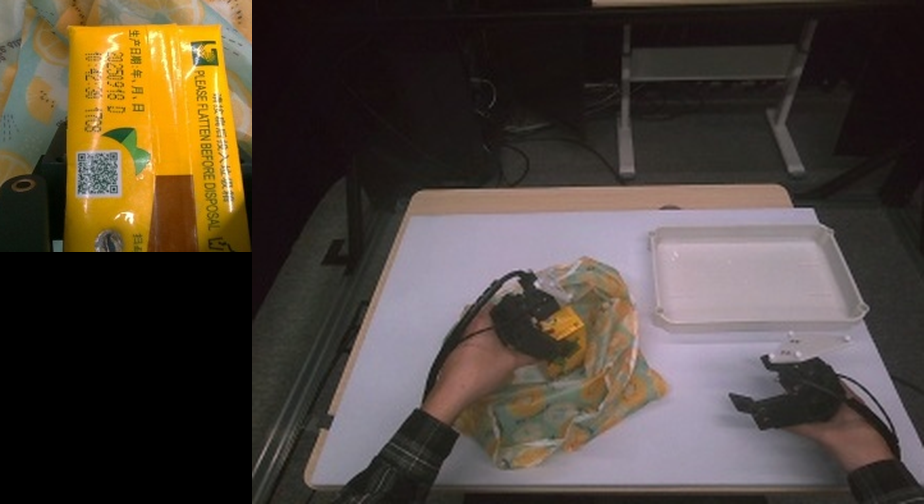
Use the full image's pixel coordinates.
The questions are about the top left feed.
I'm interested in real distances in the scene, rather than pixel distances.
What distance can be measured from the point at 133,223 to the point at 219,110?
3.6 centimetres

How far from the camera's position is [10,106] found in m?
0.169

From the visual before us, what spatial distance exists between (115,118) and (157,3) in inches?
2.77

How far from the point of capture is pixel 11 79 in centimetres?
12.2

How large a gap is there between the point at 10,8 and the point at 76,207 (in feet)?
0.286

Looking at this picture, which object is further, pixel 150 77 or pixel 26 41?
pixel 26 41

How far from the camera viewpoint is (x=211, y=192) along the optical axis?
0.224ft

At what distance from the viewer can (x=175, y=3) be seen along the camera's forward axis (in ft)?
0.377

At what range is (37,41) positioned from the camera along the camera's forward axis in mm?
177

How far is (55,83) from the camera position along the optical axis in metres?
0.170

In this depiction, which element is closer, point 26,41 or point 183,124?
point 183,124

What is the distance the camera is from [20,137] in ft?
0.538

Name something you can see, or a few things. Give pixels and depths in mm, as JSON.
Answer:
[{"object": "yellow drink carton", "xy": [155, 141], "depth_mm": 70}]

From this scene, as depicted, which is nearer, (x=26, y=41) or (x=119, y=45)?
(x=119, y=45)

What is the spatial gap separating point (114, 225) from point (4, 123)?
0.127m

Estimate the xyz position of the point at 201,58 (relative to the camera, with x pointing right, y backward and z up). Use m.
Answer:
(0.021, -0.078, 0.019)

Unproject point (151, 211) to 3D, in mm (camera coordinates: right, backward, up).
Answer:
(6, -65, -20)

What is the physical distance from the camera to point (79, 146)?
69 mm
